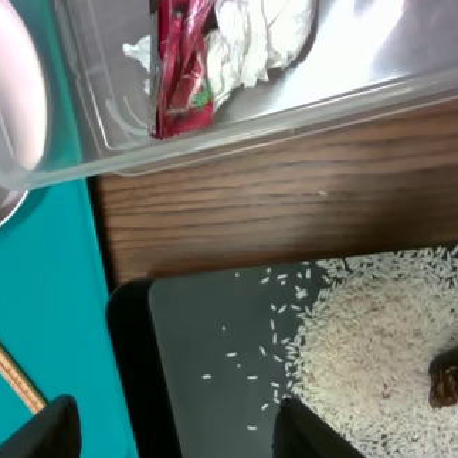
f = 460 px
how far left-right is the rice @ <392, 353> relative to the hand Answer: 12.4 cm to the right to line up with the rice @ <392, 353>.
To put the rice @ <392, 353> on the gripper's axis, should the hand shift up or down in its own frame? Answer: In the gripper frame, pointing straight at the rice @ <392, 353> requires the gripper to move down.
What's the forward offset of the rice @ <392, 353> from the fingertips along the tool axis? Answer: The rice @ <392, 353>: 14.5 cm.
